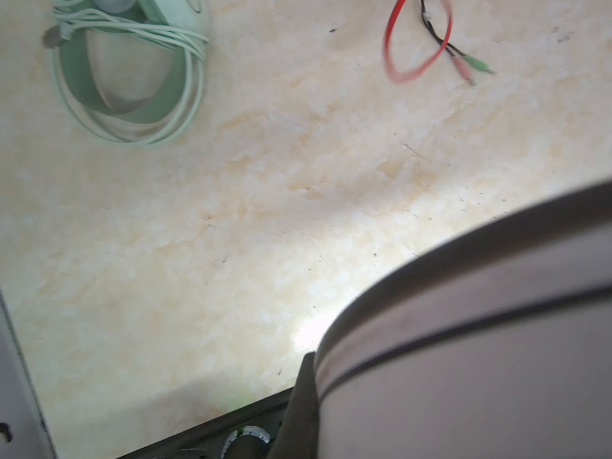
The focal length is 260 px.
The estimated depth of pixel column 554, row 110 from the camera is 33.8 centimetres.
Pixel column 349, row 242 sits 35.9 centimetres from the camera.
A string stretched from pixel column 108, row 123 to pixel column 133, row 131 would measure 3.5 centimetres.
